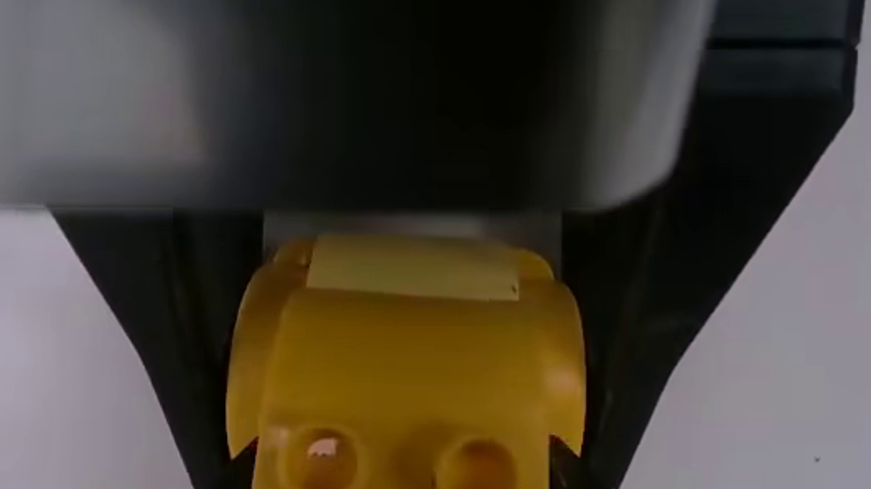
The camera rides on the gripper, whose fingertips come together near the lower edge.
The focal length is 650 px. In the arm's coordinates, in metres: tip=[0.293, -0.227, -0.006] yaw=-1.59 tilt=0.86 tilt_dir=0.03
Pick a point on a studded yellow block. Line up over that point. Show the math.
Studded yellow block: pixel (404, 399)
Spot straight below the gripper: (401, 473)
Offset right in the picture: about 0.002 m
Offset up in the picture: about 0.007 m
Picture right, in the arm's axes = (cos(yaw), sin(yaw)) = (cos(-1.59), sin(-1.59)) = (-0.019, -1.000)
Picture up, in the arm's axes = (-sin(yaw), cos(yaw)) = (1.000, -0.019)
Move = offset right * picture right + offset up * picture up = 0.002 * (-0.019, -1.000) + 0.007 * (1.000, -0.019) = (0.007, -0.002) m
Goal = tip + move = (0.293, -0.227) + (0.007, -0.002) = (0.300, -0.229) m
Length of the move = sqrt(0.007^2 + (-0.002)^2) = 0.007 m
Lined up to begin with (within 0.02 m)? 0.007 < 0.02, so yes
